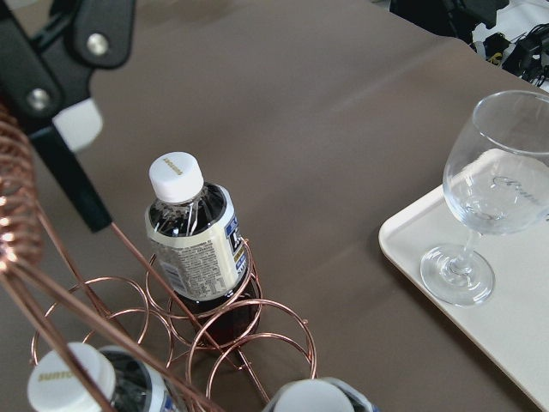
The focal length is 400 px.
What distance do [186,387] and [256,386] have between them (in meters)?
0.208

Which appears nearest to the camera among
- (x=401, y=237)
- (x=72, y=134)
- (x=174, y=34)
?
(x=72, y=134)

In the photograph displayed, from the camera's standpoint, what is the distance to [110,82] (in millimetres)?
713

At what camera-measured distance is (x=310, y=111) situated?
1.940ft

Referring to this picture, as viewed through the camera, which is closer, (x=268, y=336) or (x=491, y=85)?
(x=268, y=336)

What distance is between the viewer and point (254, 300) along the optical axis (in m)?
0.325

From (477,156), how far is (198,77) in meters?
0.541

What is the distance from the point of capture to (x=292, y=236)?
0.454 m

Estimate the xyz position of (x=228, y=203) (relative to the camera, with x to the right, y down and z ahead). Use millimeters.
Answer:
(-31, -1, 266)

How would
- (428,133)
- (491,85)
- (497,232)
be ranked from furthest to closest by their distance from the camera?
(491,85)
(428,133)
(497,232)

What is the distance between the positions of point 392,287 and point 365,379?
0.095 meters

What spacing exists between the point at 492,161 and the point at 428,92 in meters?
0.375

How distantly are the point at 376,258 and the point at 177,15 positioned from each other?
0.712 m

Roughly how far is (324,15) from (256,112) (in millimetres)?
306

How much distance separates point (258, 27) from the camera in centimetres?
77.3

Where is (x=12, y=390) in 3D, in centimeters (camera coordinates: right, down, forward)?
(-25.5, 18.0, 38.2)

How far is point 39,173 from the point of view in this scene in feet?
1.902

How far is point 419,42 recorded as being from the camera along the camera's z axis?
0.667 metres

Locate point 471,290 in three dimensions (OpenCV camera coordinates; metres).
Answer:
(0.189, 0.083, 0.382)

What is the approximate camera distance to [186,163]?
241 millimetres

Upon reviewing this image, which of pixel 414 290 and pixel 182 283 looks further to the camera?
pixel 414 290

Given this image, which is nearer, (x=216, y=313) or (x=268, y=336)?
(x=216, y=313)

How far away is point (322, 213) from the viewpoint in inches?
18.51
